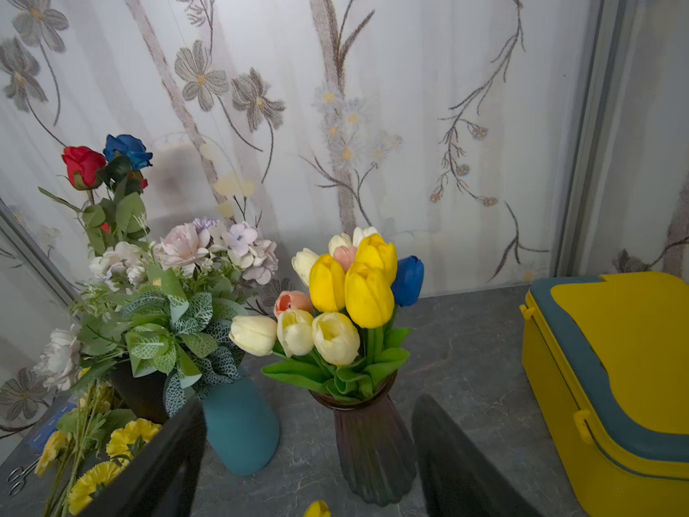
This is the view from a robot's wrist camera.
Operator: If the camera were rotated 180 degrees about its viewing axis, would the lowest yellow tulip @ <370, 300> appear to the left of the gripper?
Robot: yes
Operator: If a card slides sideways across the lens and the cream tulip @ <295, 320> is still visible after the blue tulip @ <407, 284> is hidden, which side did the card come from, left or right?
Robot: right
Operator: Does nudging the cream tulip @ <295, 320> on its left side, as the camera sees it, move it closer or farther, relative to the blue tulip @ <407, 284>?
Robot: closer
